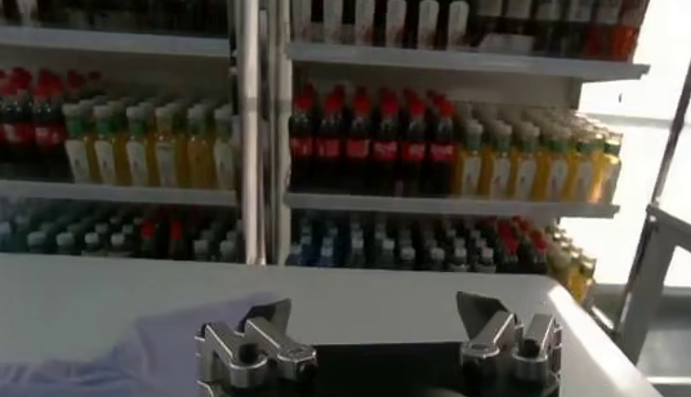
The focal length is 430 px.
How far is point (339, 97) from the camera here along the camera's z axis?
3.611 ft

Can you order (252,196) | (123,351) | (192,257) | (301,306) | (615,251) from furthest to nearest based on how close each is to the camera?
1. (615,251)
2. (192,257)
3. (252,196)
4. (301,306)
5. (123,351)

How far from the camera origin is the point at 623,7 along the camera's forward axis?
0.987 m

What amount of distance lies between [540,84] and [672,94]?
2.102 ft

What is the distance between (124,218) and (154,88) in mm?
404

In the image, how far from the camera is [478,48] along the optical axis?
1024 mm

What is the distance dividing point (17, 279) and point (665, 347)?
6.930 ft

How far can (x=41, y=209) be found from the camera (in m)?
1.266

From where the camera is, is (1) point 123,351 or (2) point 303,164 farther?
(2) point 303,164

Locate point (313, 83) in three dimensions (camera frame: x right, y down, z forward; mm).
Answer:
(-95, -350, 1317)

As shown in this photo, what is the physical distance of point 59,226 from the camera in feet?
3.979

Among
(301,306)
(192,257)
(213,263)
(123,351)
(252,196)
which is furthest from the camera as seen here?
(192,257)

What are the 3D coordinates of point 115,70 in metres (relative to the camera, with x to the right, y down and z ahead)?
(-0.691, -0.385, 1.317)

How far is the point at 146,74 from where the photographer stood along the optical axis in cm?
132.5

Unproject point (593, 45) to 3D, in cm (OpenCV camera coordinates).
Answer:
(61.1, -37.6, 102.9)

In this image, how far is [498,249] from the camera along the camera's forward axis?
3.763 ft

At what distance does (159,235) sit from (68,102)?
39.0cm

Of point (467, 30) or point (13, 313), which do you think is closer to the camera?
point (13, 313)

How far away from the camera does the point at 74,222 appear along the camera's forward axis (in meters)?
1.237

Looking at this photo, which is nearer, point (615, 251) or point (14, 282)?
point (14, 282)

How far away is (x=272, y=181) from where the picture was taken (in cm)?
104.8

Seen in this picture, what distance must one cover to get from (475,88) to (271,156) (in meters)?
0.720

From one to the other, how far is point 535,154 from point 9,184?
1.315 m
